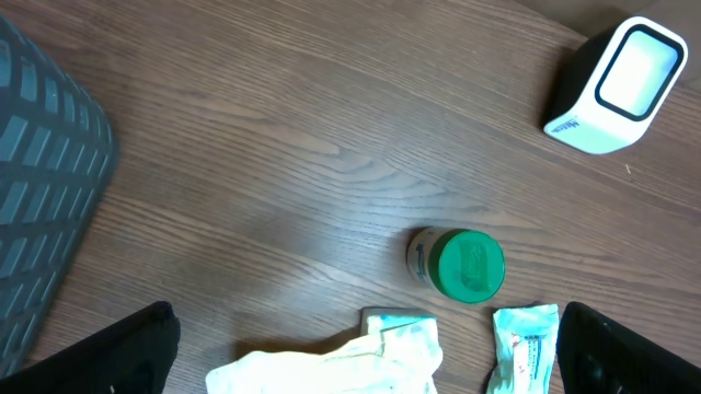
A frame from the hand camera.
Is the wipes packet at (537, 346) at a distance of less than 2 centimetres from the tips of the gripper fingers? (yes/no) No.
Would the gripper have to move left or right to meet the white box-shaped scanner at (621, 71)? right
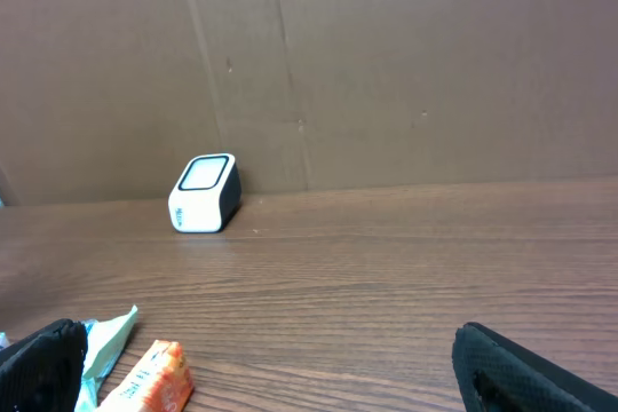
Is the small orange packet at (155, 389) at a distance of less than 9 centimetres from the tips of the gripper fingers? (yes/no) No.
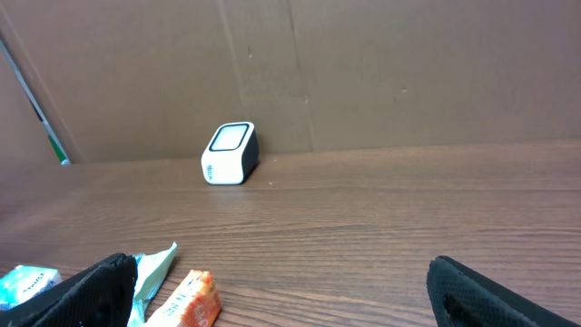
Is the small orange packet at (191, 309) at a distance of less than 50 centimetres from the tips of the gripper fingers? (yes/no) Yes.
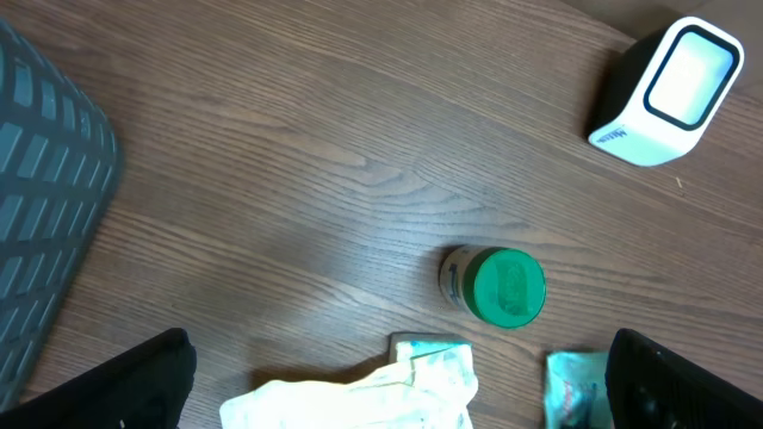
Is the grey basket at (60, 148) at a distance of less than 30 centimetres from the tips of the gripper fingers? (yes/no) Yes.
